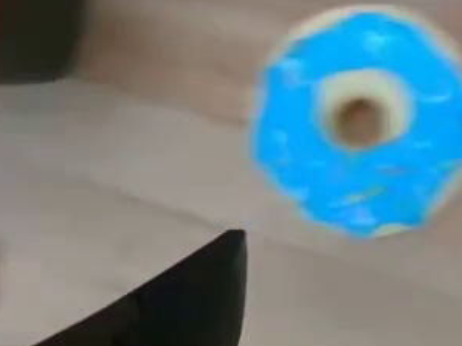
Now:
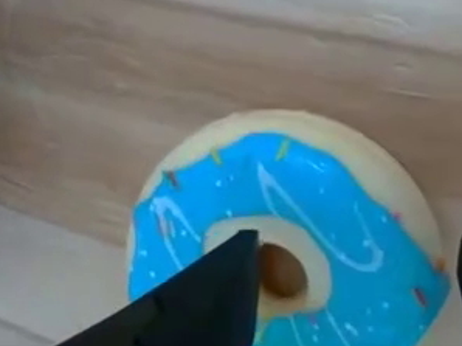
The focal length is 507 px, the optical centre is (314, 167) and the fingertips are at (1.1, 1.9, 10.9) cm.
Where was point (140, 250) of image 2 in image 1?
[270, 99]
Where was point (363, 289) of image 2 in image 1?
[437, 117]
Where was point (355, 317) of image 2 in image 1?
[429, 137]
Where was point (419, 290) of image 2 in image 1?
out of view
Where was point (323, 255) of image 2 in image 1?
[409, 94]
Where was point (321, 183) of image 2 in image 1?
[413, 43]
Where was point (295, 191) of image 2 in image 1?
[393, 50]
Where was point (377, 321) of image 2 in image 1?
[444, 140]
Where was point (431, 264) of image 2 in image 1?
out of view
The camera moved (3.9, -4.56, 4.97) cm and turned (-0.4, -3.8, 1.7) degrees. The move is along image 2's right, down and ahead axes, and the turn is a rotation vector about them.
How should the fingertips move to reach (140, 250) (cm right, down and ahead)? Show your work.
Match in image 1: (270, 99)
Lens distortion: small
Without the rotation = (270, 99) rotated by (0.4, 3.8, -1.7) degrees = (302, 96)
Shift in x = 302 - 140 = 162 px
Pixels from centre = 302 - 314 = -12 px
Depth = (focal length · move right - pixels from centre · move ahead) / shift = (507 · 3.9 - (-12) · 4.97) / 162 = (1977.3 - (-59.64)) / 162 = 2036.94 / 162 = 12.6 cm
Right of the camera = (x - centre x) · depth / focal length = (140 - 314) · 12.6 / 507 = -4.3 cm
Down from the camera = (y - centre y) · depth / focal length = (250 - 167) · 12.6 / 507 = 2.1 cm
From the fingertips = (right, down, depth) - fingertips = (-4.3, 2.1, 12.6) - (1.1, 1.9, 10.9) = (-5.4, 0.2, 1.7) cm
Between the fingers? no
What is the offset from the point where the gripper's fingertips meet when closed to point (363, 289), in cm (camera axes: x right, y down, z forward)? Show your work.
Match in image 1: (437, 117)
Lens distortion: small
Without the rotation = (437, 117) rotated by (0.4, 3.8, -1.7) degrees = (472, 108)
Shift in y = 108 - 289 = -181 px
Pixels from centre = 108 - 167 = -59 px
Depth = (focal length · move down - pixels from centre · move ahead) / shift = (507 · (-4.56) - (-59) · 4.97) / (-181) = (-2311.92 - (-293.23)) / (-181) = -2018.69 / (-181) = 11.2 cm
Right of the camera = (x - centre x) · depth / focal length = (363 - 314) · 11.2 / 507 = 1.1 cm
Down from the camera = (y - centre y) · depth / focal length = (289 - 167) · 11.2 / 507 = 2.7 cm
From the fingertips = (right, down, depth) - fingertips = (1.1, 2.7, 11.2) - (1.1, 1.9, 10.9) = (0.0, 0.8, 0.3) cm
Between the fingers? yes
